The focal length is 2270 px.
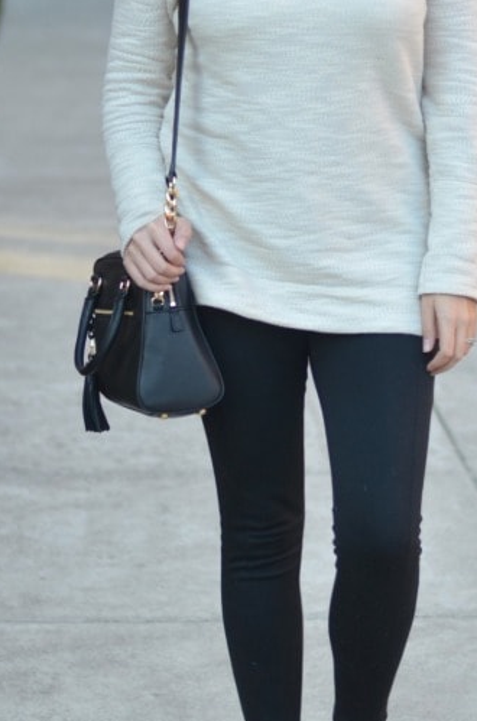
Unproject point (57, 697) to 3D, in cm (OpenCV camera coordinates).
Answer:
(-35, 65, 440)

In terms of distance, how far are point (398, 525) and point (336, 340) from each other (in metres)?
0.29

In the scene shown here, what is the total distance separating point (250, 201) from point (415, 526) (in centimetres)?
55

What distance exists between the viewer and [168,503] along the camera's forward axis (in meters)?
5.60

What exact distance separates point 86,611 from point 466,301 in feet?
5.80

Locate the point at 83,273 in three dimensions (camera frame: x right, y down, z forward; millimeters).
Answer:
(-549, -307, 8059)

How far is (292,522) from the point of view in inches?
138

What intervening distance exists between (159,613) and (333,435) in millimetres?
1551

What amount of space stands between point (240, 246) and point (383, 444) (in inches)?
14.4

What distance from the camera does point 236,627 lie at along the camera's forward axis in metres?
3.57

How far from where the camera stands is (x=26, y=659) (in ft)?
15.1

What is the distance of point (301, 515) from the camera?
355cm

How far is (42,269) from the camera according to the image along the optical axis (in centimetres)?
806

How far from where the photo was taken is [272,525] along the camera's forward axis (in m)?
3.49

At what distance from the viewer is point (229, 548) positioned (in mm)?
3535

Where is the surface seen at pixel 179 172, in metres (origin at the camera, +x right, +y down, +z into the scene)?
(-0.09, -0.29, 3.47)

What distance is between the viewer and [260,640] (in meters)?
3.56

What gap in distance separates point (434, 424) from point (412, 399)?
9.47 ft
